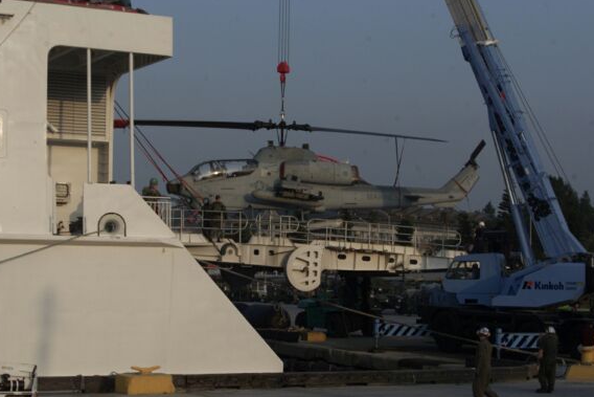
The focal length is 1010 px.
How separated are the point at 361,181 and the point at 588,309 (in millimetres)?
8637

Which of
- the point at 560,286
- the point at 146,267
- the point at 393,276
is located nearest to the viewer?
the point at 146,267

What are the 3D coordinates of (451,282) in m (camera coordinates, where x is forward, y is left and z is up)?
(29.06, -4.45, -2.42)

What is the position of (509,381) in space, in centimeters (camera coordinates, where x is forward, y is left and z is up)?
(1952, -413, -355)

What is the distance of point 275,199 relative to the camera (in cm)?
3060

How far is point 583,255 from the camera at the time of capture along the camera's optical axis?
26549mm

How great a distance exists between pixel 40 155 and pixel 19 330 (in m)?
2.69

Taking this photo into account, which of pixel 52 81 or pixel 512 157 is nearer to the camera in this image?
pixel 52 81

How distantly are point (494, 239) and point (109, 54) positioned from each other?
15.4 metres

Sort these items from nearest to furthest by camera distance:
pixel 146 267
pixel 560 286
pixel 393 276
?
pixel 146 267
pixel 560 286
pixel 393 276

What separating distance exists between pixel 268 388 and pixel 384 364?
266 inches

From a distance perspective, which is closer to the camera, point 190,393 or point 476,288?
point 190,393

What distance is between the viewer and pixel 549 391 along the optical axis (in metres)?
17.3

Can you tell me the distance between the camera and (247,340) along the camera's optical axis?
1628 cm

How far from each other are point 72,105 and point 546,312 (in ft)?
47.6

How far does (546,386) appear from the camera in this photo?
683 inches

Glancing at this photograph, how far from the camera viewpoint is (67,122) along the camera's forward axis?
1774 cm

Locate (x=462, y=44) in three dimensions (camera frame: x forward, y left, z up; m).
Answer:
(29.48, -4.85, 4.50)

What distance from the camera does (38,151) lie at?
15.5 m

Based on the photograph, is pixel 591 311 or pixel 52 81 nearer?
pixel 52 81

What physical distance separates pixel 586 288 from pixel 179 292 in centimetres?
1365

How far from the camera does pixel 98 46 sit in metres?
16.1

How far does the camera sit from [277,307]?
99.4 feet
